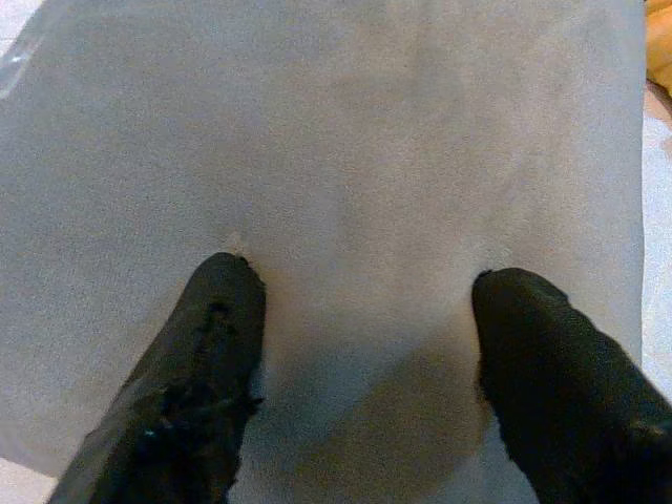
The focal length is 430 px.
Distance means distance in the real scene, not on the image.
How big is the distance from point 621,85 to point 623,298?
0.058m

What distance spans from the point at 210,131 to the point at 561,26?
4.02 inches

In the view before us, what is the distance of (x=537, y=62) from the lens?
11.9 cm

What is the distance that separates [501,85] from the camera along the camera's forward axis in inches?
4.58

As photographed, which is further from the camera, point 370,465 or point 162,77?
point 162,77

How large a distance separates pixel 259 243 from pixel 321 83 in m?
0.046

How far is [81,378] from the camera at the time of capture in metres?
0.093

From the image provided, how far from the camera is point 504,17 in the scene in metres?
0.120

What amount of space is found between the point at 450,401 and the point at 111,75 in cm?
11.9

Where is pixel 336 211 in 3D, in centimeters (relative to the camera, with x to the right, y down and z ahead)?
(0.1, -0.9, 10.3)

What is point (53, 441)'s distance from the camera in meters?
0.092

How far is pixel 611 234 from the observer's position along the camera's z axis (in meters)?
0.108

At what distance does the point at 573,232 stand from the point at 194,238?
92 mm

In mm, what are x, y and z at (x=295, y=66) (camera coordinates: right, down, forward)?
(-10, -49, 114)

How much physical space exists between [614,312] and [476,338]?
40 mm

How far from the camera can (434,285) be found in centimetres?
9.9

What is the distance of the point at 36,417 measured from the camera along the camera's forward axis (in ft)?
0.303

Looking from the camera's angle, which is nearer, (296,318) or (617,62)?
(296,318)

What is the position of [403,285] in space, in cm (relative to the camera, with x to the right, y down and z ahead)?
(1.6, 0.8, 9.9)

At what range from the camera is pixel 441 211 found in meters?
0.105
